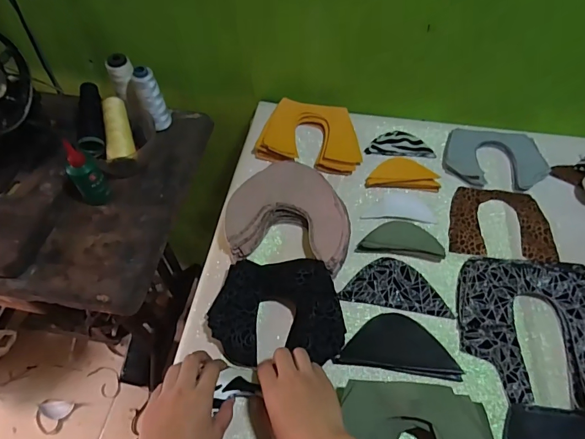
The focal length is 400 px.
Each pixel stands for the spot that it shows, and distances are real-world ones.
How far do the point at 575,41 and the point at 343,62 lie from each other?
325mm

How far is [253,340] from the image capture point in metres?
0.487

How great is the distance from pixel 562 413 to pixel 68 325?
1.228 metres

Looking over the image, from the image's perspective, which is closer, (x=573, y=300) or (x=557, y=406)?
(x=557, y=406)

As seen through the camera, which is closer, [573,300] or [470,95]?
[573,300]

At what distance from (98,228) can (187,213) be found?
499 mm

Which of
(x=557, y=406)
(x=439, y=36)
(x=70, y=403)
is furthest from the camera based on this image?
(x=70, y=403)

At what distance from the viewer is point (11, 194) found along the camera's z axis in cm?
61.2

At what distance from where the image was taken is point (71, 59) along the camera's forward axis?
735 mm

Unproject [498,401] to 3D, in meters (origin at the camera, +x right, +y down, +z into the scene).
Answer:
(0.238, 0.210, 0.461)

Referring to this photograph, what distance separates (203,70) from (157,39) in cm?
8.9

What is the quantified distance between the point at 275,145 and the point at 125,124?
0.237 m

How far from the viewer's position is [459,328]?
50.6 cm

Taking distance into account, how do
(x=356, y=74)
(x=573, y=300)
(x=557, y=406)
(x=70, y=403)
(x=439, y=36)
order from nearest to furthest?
(x=557, y=406) < (x=573, y=300) < (x=439, y=36) < (x=356, y=74) < (x=70, y=403)

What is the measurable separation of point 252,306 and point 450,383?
0.255m

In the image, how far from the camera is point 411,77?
0.643 meters

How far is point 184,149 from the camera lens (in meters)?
0.681

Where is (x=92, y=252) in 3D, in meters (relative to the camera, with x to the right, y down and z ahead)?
(-0.290, 0.048, 0.580)

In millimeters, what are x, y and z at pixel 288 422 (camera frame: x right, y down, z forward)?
(-4, 198, 389)

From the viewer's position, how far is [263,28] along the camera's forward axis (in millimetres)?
625

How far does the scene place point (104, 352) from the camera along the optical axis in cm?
117.9

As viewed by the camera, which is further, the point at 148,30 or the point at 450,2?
the point at 148,30

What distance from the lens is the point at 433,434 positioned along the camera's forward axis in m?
0.413
